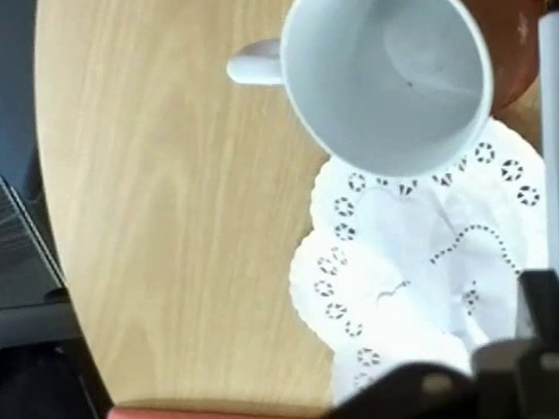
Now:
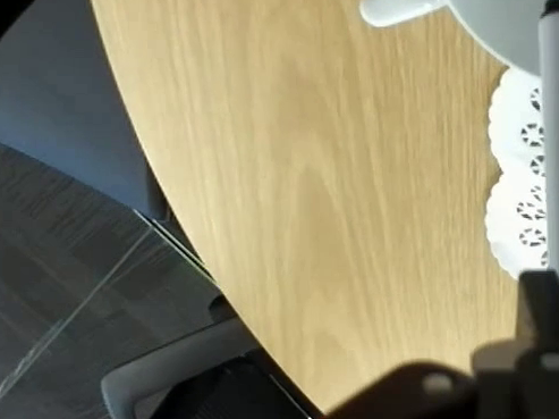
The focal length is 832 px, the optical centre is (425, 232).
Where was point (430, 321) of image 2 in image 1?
[226, 340]
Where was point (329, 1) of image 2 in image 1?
[222, 57]
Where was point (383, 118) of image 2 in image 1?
[237, 159]
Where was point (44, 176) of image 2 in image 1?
out of view
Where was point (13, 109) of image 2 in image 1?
out of view
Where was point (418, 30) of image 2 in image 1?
[281, 99]
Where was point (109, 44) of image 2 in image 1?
[39, 30]
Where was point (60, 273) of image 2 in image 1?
out of view
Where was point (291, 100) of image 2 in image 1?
[171, 122]
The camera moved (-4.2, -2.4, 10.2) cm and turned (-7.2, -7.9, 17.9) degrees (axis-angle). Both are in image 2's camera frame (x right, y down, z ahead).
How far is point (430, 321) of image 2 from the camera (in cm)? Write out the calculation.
Match in image 1: (226, 340)
Lens distortion: small
Without the rotation = (226, 340) rotated by (7.2, 7.9, -17.9) degrees = (369, 272)
Parallax in x = 369 − 430 = -61 px
Pixels from centre = 369 − 425 = -56 px
Depth = (focal length × move right − pixels from centre × move ahead) / parallax = (832 × (-4.2) − (-56) × 10.2) / (-61) = (-3494.4 − (-571.2)) / (-61) = -2923.2 / (-61) = 47.9 cm
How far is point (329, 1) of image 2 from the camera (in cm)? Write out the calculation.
Match in image 1: (222, 57)
Lens distortion: small
Without the rotation = (222, 57) rotated by (7.2, 7.9, -17.9) degrees = (275, 7)
Parallax in x = 275 − 329 = -54 px
Pixels from centre = 275 − 425 = -150 px
Depth = (focal length × move right − pixels from centre × move ahead) / parallax = (832 × (-4.2) − (-150) × 10.2) / (-54) = (-3494.4 − (-1530)) / (-54) = -1964.4 / (-54) = 36.4 cm
